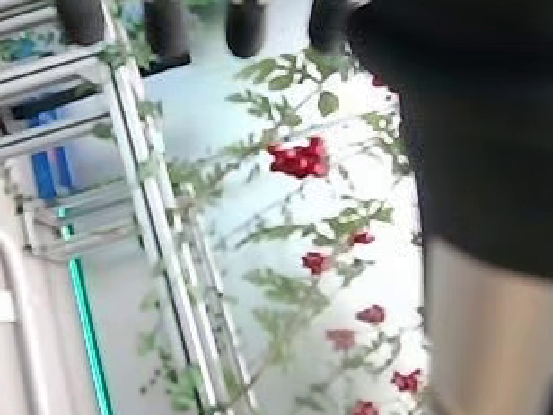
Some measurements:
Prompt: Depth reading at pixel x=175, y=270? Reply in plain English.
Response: The z-distance from the camera to pixel x=175, y=270 is 0.789 m.

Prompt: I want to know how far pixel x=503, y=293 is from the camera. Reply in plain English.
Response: Relative to the camera, pixel x=503, y=293 sits at a depth of 0.083 m.

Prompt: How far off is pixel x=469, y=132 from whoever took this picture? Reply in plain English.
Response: Pixel x=469, y=132 sits 0.072 m from the camera.

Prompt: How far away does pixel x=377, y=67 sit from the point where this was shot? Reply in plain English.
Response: Pixel x=377, y=67 is at a depth of 0.077 m.

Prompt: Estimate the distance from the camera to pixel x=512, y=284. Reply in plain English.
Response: The depth at pixel x=512, y=284 is 0.082 m.

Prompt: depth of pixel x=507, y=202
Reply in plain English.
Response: The estimated depth of pixel x=507, y=202 from the camera is 0.075 m.

